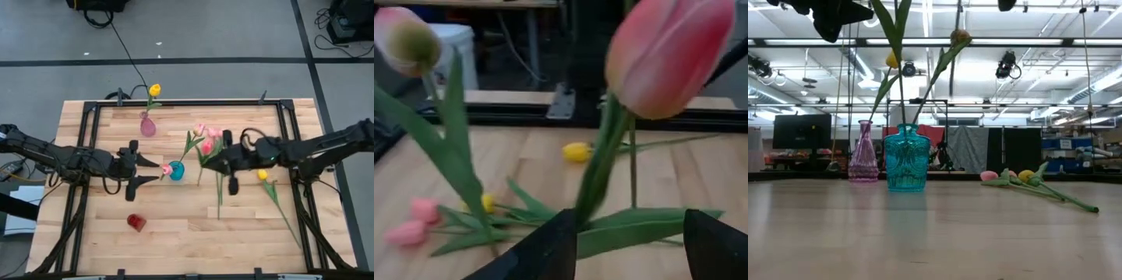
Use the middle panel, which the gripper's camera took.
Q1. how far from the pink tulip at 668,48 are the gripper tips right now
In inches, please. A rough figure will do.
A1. 2

